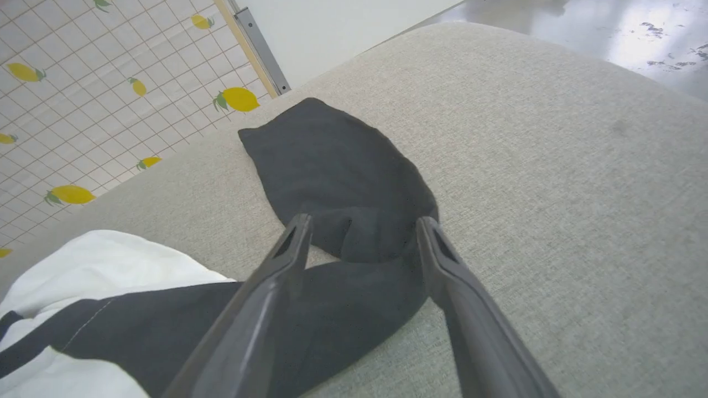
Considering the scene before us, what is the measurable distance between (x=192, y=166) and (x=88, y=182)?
77.5cm

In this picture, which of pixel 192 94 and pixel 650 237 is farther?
pixel 192 94

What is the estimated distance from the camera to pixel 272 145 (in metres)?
0.279

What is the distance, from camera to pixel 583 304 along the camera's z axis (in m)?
0.139

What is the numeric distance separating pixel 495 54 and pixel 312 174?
0.244m

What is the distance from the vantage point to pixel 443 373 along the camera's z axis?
0.137m

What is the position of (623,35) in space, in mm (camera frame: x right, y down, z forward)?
(837, -506, 796)

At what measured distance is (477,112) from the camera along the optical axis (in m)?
0.242

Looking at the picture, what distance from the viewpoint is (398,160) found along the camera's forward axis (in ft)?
0.719

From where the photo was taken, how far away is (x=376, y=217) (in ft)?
0.641

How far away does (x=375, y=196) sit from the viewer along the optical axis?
21.0 centimetres

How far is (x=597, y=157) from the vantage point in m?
0.186

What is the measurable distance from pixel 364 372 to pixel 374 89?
272 millimetres

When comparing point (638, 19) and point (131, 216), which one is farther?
point (638, 19)

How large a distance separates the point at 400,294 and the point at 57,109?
0.970 m

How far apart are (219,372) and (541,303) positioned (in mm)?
158

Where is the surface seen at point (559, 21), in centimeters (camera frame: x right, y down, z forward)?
(74.0, -63.6, 94.3)

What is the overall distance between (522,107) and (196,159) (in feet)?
1.158

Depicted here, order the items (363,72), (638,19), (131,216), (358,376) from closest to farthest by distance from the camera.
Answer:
(358,376) → (131,216) → (363,72) → (638,19)

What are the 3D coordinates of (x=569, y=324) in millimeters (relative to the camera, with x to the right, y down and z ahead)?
(111, 65, 135)

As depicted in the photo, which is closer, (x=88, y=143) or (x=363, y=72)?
(x=363, y=72)

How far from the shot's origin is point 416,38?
0.373 m

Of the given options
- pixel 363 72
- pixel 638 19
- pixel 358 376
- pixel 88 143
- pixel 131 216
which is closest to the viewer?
pixel 358 376
